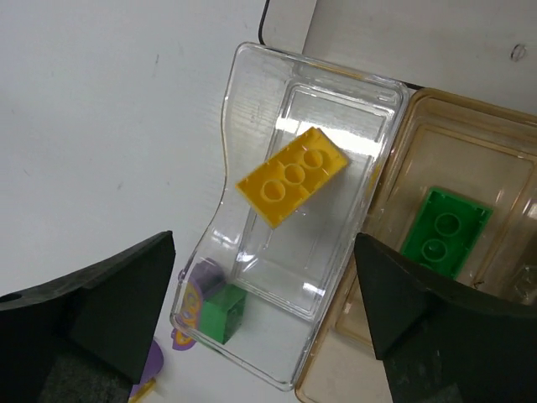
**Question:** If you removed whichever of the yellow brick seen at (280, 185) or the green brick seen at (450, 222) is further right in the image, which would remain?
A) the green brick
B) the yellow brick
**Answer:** B

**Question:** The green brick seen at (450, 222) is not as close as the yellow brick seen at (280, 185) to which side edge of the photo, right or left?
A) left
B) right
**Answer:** A

